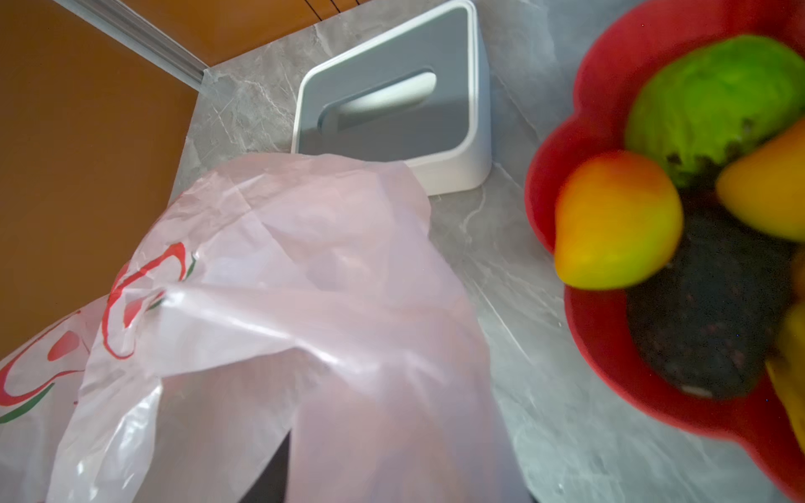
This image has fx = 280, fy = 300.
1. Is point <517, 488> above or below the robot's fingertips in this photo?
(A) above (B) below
(B) below
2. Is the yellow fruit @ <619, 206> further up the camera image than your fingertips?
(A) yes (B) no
(A) yes
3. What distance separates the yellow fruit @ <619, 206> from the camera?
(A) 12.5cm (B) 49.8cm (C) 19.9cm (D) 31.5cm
(A) 12.5cm
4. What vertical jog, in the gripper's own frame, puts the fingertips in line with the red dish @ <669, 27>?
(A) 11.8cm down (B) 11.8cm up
(B) 11.8cm up
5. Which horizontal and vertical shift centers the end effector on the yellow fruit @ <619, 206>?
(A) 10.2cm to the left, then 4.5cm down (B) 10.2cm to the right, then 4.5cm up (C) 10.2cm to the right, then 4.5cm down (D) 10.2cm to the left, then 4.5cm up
(B) 10.2cm to the right, then 4.5cm up
